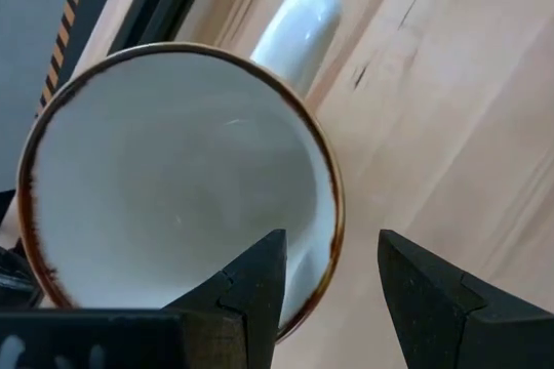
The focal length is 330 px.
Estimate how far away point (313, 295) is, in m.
0.093
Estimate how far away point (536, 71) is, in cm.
19.5
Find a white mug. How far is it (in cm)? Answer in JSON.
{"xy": [177, 163], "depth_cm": 11.7}
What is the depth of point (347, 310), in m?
0.219
